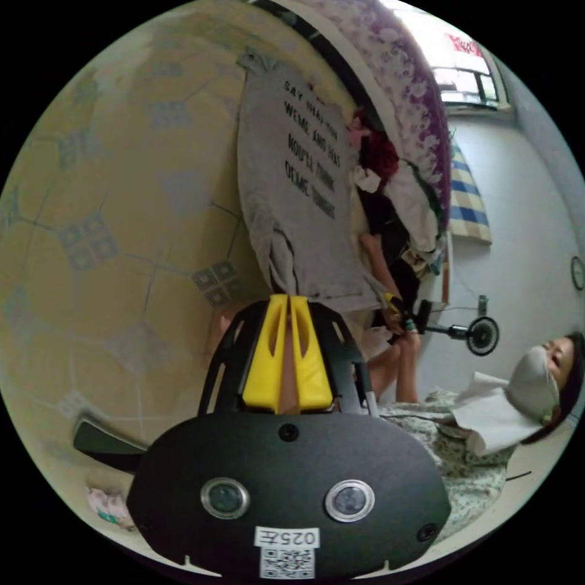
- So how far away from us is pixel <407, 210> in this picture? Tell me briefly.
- Approximately 762 mm.
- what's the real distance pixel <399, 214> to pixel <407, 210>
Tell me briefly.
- approx 64 mm
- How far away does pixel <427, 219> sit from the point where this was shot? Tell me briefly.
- I'd estimate 751 mm.
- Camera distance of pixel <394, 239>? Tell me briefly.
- Looks like 816 mm.
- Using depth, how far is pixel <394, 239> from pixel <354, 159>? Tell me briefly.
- Around 472 mm, point to point.
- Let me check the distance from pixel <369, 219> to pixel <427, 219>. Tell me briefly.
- I get 357 mm.
